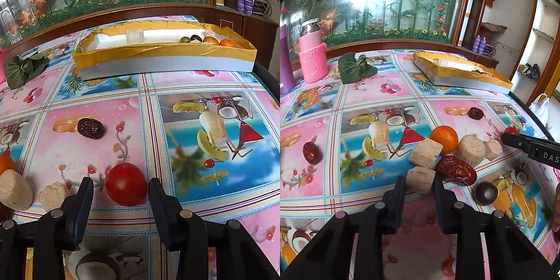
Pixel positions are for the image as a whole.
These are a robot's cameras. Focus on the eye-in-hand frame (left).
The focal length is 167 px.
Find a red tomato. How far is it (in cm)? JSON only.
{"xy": [126, 188], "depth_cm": 10.9}
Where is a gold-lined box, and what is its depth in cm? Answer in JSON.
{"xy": [166, 58], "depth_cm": 20.4}
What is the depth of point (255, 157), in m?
0.118
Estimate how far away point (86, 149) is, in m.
0.164
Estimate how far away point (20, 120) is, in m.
0.221
